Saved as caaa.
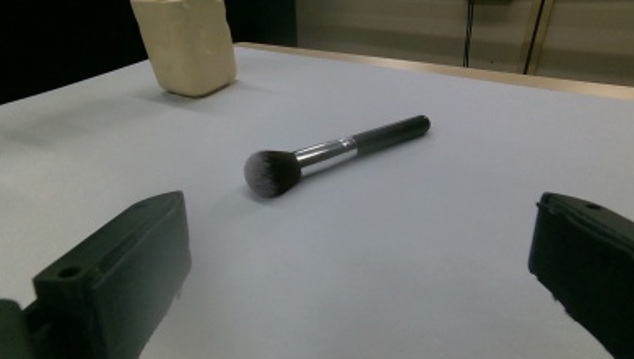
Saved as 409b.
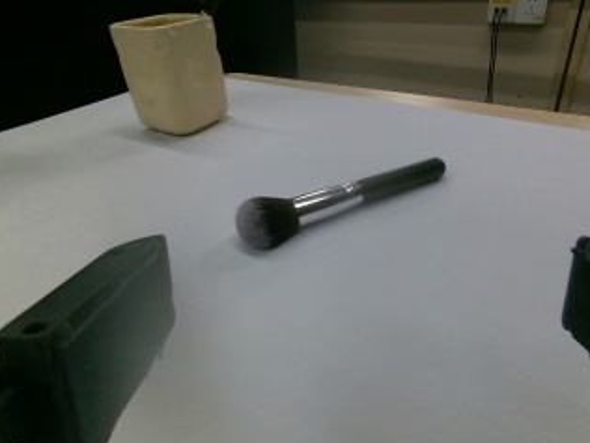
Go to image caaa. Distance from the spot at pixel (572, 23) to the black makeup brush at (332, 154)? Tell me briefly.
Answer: Around 137.3 centimeters.
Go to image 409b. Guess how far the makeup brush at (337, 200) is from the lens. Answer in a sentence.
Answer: The depth is 27.7 centimeters.
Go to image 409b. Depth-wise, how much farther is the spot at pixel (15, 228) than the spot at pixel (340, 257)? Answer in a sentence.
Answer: The spot at pixel (15, 228) is farther by 7.3 centimeters.
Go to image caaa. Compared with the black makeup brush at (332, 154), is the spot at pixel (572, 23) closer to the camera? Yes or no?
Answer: No
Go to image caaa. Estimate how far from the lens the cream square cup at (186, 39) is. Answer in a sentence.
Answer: It's about 38.9 centimeters away.
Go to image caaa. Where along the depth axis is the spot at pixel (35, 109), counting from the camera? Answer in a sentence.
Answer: That's 44.8 centimeters.
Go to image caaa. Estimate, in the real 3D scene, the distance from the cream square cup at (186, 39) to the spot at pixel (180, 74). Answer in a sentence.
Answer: I get 4.0 centimeters.
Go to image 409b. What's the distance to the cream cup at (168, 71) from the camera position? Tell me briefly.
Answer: 40.4 centimeters or so.
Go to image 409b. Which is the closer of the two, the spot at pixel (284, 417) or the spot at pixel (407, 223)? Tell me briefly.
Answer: The spot at pixel (284, 417).
